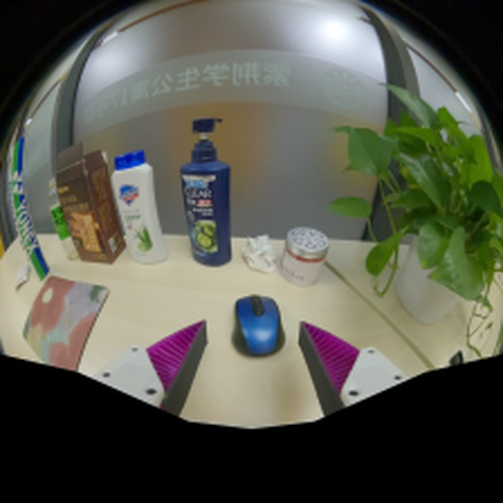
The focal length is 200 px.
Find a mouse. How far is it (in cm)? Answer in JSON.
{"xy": [259, 331], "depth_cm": 20.1}
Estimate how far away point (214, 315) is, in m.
0.256
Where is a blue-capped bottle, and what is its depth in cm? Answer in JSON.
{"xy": [205, 180], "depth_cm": 24.8}
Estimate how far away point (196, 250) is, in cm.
32.2
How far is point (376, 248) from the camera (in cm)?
16.3
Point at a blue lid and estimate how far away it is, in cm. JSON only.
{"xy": [138, 158], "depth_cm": 23.4}
